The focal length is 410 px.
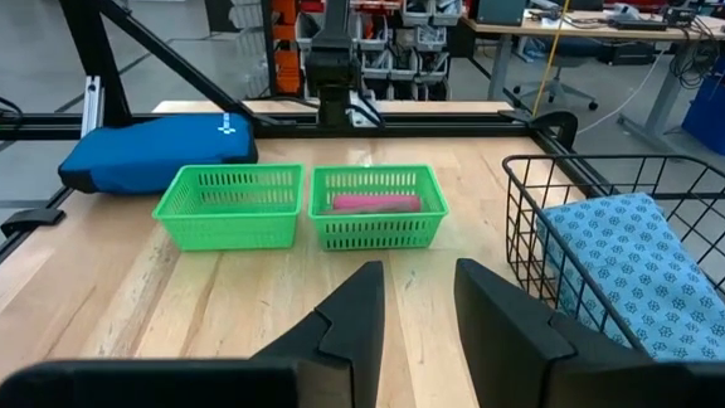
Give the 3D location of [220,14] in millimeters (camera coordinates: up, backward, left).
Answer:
(1843, -3988, 1375)

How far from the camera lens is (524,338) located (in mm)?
63

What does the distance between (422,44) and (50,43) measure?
3.702 meters

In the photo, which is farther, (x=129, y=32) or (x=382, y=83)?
(x=382, y=83)

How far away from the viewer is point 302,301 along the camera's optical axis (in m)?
0.404

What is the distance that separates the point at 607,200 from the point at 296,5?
7.925ft

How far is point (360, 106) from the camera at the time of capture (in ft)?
2.490

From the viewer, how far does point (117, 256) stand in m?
0.457

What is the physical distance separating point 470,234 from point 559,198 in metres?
0.167

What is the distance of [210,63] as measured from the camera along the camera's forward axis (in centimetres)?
346.8

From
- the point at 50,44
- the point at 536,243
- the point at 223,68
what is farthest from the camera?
the point at 50,44

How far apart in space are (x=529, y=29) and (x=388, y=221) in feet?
6.492

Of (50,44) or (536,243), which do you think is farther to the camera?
(50,44)

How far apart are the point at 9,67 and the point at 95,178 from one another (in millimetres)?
3878

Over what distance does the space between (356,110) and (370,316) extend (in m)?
0.663

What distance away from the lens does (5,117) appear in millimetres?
705

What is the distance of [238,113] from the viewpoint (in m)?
0.681

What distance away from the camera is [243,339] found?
367 mm

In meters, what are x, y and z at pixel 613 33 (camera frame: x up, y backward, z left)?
(0.895, -2.061, -1.318)

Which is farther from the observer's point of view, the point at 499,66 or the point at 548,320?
the point at 499,66

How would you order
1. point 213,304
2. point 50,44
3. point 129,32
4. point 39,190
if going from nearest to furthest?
1. point 213,304
2. point 129,32
3. point 39,190
4. point 50,44

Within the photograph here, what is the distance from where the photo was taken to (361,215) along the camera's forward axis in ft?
1.431

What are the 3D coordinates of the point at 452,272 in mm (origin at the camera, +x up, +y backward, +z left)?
(-75, -439, -99)
